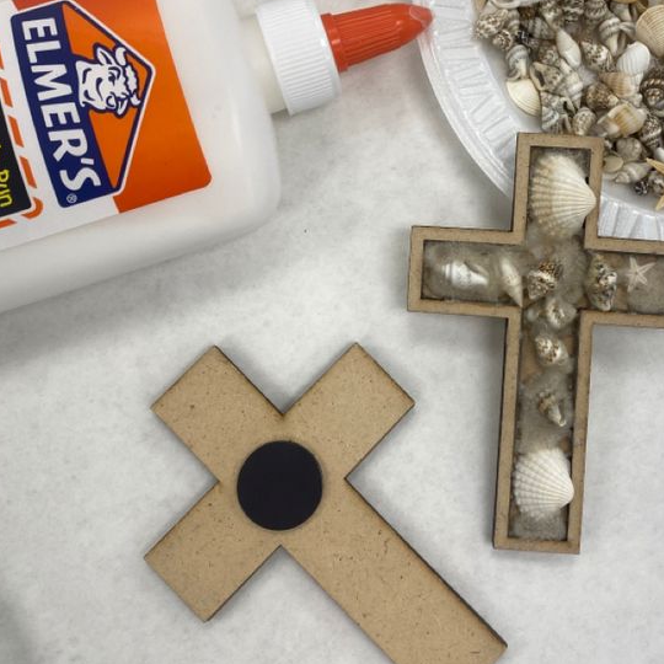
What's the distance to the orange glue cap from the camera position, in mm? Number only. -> 316
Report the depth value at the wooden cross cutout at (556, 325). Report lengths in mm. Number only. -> 328
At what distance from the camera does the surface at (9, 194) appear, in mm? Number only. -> 295
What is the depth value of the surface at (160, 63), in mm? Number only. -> 300
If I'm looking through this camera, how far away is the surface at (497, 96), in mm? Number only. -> 336
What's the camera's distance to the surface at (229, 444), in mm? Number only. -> 336
